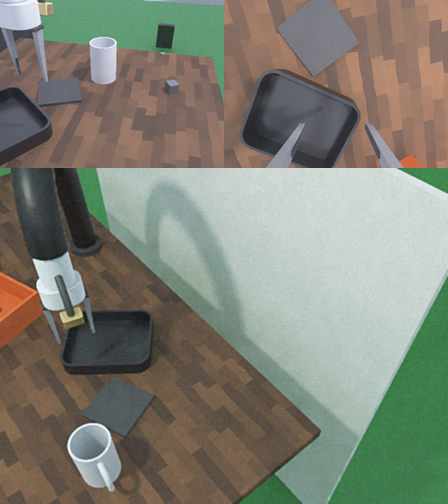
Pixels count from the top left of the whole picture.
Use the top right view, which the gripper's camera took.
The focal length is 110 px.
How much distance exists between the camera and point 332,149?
256 millimetres

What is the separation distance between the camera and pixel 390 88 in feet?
0.776

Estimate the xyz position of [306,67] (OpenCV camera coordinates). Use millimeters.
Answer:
(-57, -32, 218)

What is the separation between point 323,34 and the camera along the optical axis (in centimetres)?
20.8

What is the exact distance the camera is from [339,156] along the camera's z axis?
0.224m

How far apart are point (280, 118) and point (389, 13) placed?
0.304m

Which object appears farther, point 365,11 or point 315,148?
point 315,148

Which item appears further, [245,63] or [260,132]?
[260,132]

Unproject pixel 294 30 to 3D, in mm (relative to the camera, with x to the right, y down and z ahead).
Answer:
(-76, -98, 206)

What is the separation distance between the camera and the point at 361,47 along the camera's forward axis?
0.723 ft

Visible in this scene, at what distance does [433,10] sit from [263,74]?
0.333 m

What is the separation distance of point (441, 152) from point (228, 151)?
1.632 feet

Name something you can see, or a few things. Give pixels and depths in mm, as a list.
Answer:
- tray (294, 107): 236 mm
- tile (318, 34): 208 mm

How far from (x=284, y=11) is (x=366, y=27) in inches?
6.13

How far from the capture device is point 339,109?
0.239m

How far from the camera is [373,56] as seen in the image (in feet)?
0.736

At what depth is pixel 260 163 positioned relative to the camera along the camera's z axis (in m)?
0.262

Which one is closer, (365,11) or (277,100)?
(365,11)
